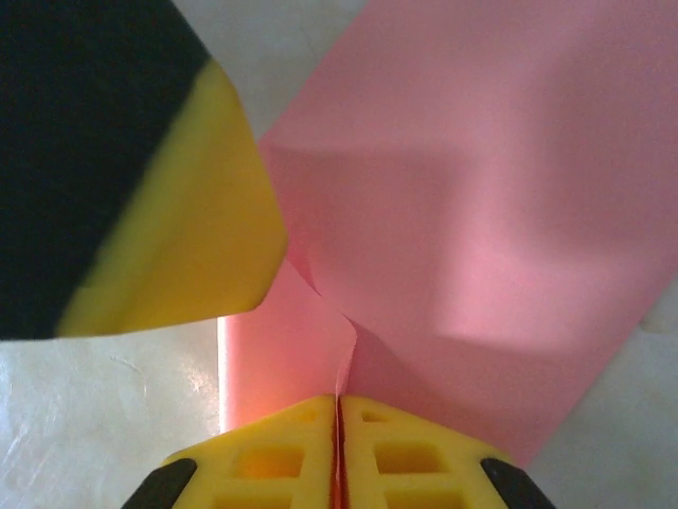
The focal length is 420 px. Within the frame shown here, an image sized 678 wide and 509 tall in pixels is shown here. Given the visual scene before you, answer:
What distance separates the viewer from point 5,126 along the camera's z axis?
3.8 centimetres

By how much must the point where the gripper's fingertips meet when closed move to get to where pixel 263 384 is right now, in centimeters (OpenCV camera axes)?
(-1.9, -0.5, 0.8)

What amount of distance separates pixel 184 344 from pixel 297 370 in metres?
0.032

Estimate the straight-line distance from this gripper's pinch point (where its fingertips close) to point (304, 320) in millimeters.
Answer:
24

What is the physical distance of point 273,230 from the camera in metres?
0.070

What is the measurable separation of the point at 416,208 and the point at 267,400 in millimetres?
59

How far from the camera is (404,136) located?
0.105m

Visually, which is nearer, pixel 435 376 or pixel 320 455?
pixel 320 455

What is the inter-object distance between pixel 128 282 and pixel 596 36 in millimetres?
114

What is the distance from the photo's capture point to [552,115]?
97mm

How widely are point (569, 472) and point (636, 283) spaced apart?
0.135 feet

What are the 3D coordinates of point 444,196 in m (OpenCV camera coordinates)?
(0.025, -0.015, 0.100)

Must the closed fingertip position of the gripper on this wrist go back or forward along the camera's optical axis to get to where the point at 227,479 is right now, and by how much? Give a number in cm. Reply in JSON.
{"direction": "back", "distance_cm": 3.4}

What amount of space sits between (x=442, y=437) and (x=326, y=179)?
0.218ft

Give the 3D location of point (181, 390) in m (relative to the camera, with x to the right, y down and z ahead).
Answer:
(-0.041, 0.034, 0.107)

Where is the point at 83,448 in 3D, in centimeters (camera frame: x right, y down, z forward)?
(-6.8, 5.0, 11.0)

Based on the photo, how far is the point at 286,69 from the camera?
11.8 cm

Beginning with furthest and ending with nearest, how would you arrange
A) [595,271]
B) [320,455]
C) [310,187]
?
[310,187], [595,271], [320,455]

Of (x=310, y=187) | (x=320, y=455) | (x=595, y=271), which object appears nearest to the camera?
(x=320, y=455)

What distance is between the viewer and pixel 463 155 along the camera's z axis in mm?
101

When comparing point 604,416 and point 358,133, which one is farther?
point 358,133

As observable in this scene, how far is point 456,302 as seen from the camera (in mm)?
95

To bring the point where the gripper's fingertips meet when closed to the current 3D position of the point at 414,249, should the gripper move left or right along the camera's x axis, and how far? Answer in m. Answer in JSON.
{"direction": "right", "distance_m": 0.017}

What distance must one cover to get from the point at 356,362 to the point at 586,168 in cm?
6.8

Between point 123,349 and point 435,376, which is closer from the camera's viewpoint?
point 435,376

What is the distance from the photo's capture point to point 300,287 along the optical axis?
0.341 feet

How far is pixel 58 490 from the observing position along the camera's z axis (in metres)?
0.109
